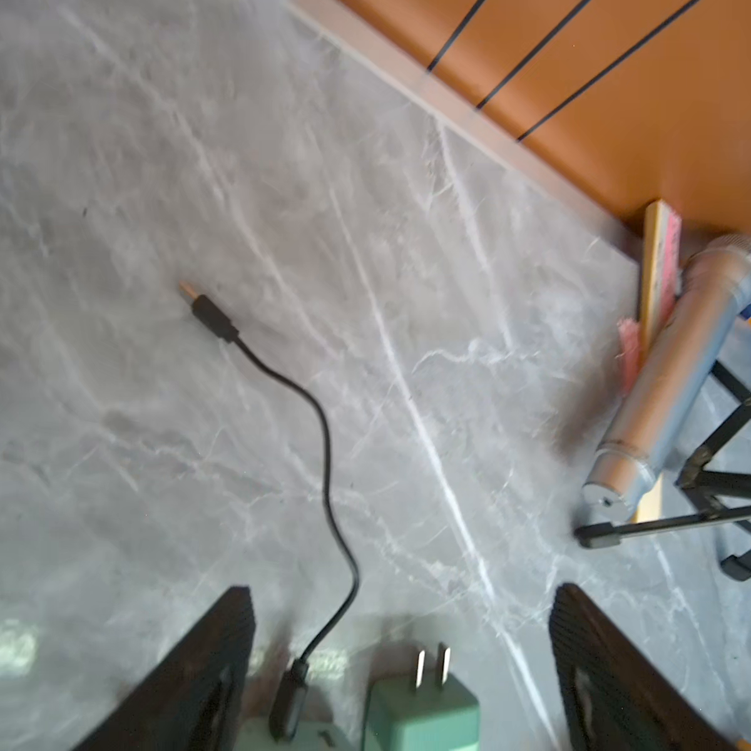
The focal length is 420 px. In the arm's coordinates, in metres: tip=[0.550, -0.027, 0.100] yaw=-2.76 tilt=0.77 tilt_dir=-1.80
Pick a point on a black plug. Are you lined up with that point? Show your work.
Black plug: at (291, 689)
Going straight down, the gripper lands at: (303, 531)
Gap right in the picture ~ -0.007 m
Gap up in the picture ~ -0.047 m
Picture right, in the arm's axes = (cos(yaw), sin(yaw)) = (cos(-2.76), sin(-2.76)) = (-0.928, -0.372)
Picture up, in the arm's axes = (-sin(yaw), cos(yaw)) = (0.372, -0.928)
Move = gap right * picture right + gap up * picture up = -0.007 * (-0.928, -0.372) + (-0.047) * (0.372, -0.928) = (-0.011, 0.046) m
New position = tip + move = (0.550, -0.027) + (-0.011, 0.046) = (0.539, 0.019) m
Length of the move = sqrt((-0.011)**2 + 0.046**2) = 0.047 m
Lined up (within 0.02 m)? 0.047 >= 0.02, so no
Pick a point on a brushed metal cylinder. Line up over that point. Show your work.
Brushed metal cylinder: at (726, 272)
Going straight down, the gripper lands at: (303, 531)
Gap right in the picture ~ 0.270 m
Gap up in the picture ~ 0.133 m
Picture right, in the arm's axes = (cos(yaw), sin(yaw)) = (cos(-2.76), sin(-2.76)) = (-0.928, -0.372)
Picture up, in the arm's axes = (-sin(yaw), cos(yaw)) = (0.372, -0.928)
Move = gap right * picture right + gap up * picture up = 0.270 * (-0.928, -0.372) + 0.133 * (0.372, -0.928) = (-0.201, -0.224) m
New position = tip + move = (0.550, -0.027) + (-0.201, -0.224) = (0.349, -0.251) m
Length of the move = sqrt((-0.201)**2 + (-0.224)**2) = 0.301 m
Lined up already (within 0.02 m)? 0.301 >= 0.02, so no
